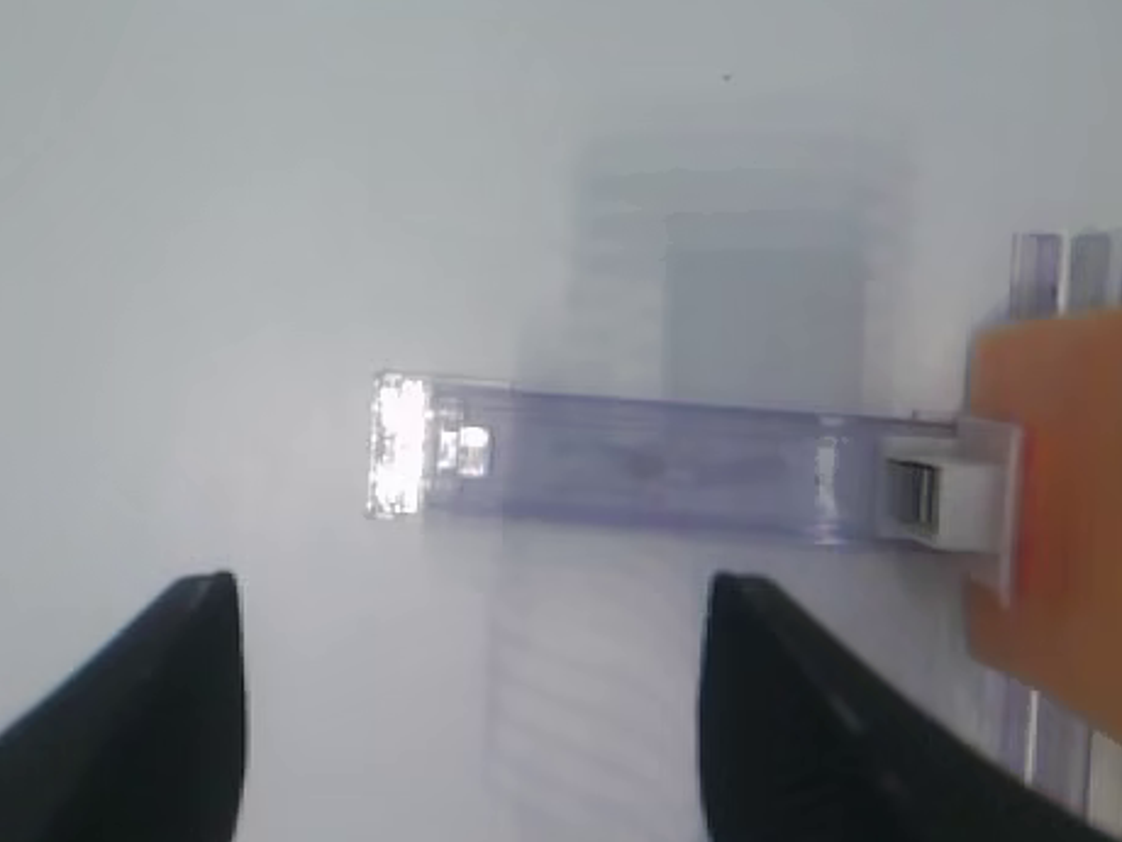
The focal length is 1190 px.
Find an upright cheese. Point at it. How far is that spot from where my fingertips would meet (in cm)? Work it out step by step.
Where the fingertips would meet: pixel (476, 620), depth ≈ 12.1 cm
Upright cheese: pixel (1098, 521), depth ≈ 23.6 cm
Ahead = object depth − fingertip depth = 23.6 − 12.1 = 11.5 cm
Right of the fingertips ≈ 12.3 cm
Down from the fingertips ≈ 0.7 cm
Distance = √(ahead² + right² + down²) = √(11.5² + 12.3² + 0.7²) = 16.9 cm
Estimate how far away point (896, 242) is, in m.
0.31
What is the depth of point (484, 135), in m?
0.32
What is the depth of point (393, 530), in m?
0.32
